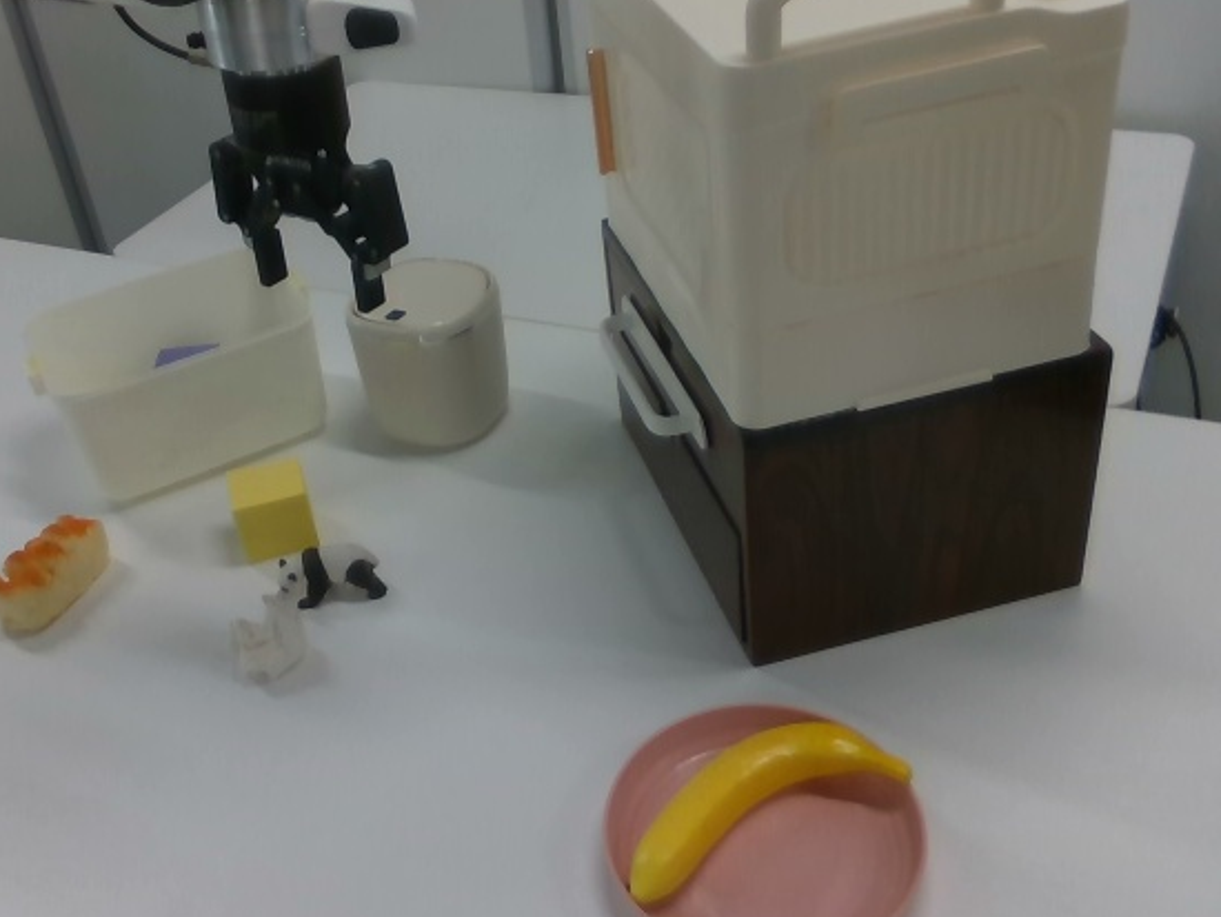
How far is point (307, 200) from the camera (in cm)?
86.5
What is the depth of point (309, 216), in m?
0.881
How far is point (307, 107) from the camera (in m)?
0.828
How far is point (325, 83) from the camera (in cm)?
83.0
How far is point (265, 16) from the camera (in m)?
0.788
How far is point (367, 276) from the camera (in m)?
0.882
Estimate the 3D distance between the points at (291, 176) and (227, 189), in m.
0.067
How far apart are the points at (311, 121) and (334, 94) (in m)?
0.023
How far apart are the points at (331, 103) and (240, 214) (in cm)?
13.0
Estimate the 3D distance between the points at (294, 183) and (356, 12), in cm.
11.8
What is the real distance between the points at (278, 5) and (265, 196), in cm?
14.2
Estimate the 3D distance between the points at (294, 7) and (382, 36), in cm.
5.7
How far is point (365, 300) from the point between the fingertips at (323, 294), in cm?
5.0
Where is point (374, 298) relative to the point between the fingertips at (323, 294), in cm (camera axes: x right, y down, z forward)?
3.9, 0.6, -4.0
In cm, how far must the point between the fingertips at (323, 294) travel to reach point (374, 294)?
5.8
